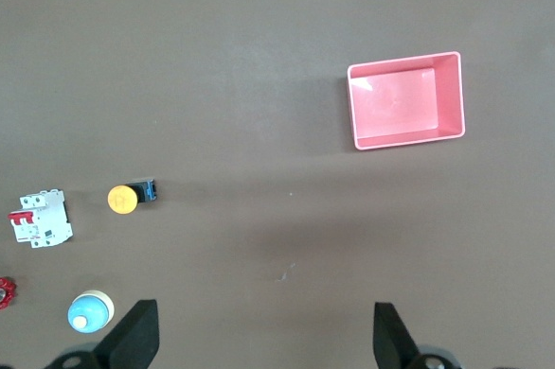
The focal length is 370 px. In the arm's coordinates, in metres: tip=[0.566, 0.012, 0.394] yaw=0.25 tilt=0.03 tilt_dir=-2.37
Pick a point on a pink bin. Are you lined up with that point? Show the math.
Pink bin: pixel (406, 100)
Going straight down, the gripper lands at: (290, 184)
Error right in the image ≈ 0.174 m
Error up in the image ≈ 0.122 m
Image right, in the arm's axes = (cos(yaw), sin(yaw)) = (cos(0.25), sin(0.25)) = (0.969, 0.247)
Image up, in the arm's axes = (-sin(yaw), cos(yaw)) = (-0.247, 0.969)
Move = error right × image right + error up × image up = 0.174 × (0.969, 0.247) + 0.122 × (-0.247, 0.969) = (0.138, 0.161) m
New position = tip + move = (0.566, 0.012) + (0.138, 0.161) = (0.704, 0.173) m
Length of the move = √(0.138² + 0.161²) = 0.212 m
Lined up (within 0.02 m)? 0.212 ≥ 0.02, so no
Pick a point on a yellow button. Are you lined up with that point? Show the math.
Yellow button: pixel (122, 196)
Going straight down, the gripper lands at: (290, 184)
Error right in the image ≈ -0.219 m
Error up in the image ≈ -0.002 m
Image right, in the arm's axes = (cos(yaw), sin(yaw)) = (cos(0.25), sin(0.25)) = (0.969, 0.247)
Image up, in the arm's axes = (-sin(yaw), cos(yaw)) = (-0.247, 0.969)
Move = error right × image right + error up × image up = -0.219 × (0.969, 0.247) + (-0.002) × (-0.247, 0.969) = (-0.212, -0.056) m
New position = tip + move = (0.566, 0.012) + (-0.212, -0.056) = (0.354, -0.044) m
Length of the move = √((-0.212)² + (-0.056)²) = 0.219 m
Lined up (within 0.02 m)? 0.219 ≥ 0.02, so no
